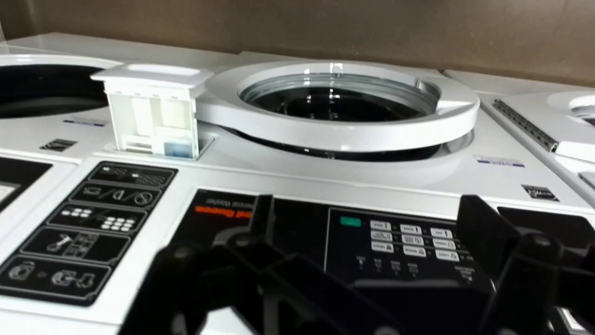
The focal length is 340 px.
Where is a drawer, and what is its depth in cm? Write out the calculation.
Position in the image: (153, 117)
Opposite edges: (142, 151), (154, 64)
Size in the image = √((154 − 142)² + (151 − 64)²) = 88 px
Actual size ≈ 12.8 cm
Distance = focal length × actual size / size in the image = 340 × 12.8 / 88 = 49.5 cm
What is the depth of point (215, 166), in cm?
48.6
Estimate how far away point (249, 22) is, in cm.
112.7
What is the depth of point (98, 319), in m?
0.283
